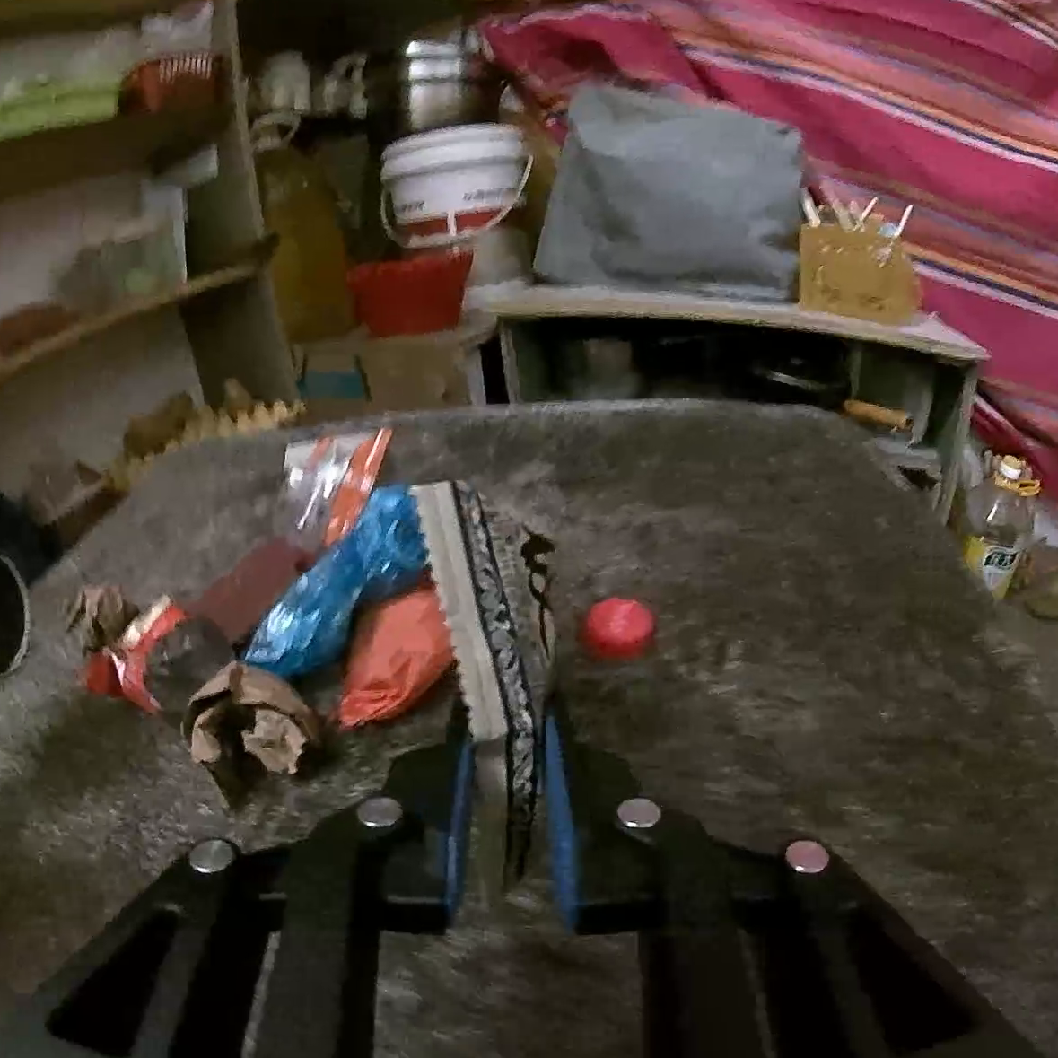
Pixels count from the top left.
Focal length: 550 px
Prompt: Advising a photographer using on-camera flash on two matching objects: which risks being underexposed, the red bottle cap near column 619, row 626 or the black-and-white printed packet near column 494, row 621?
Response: The red bottle cap.

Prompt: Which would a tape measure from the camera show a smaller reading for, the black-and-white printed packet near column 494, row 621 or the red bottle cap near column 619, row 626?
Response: The black-and-white printed packet.

